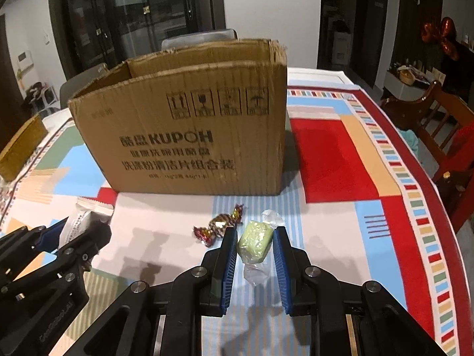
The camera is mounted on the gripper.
the small green sweet width across = 19 mm.
camera range to the foil-wrapped candy = 199 mm.
proximity winner the cardboard box at x=193, y=120 vs the small green sweet = The small green sweet.
est. distance the small green sweet at x=256, y=238 to the cardboard box at x=193, y=120 = 108 mm.
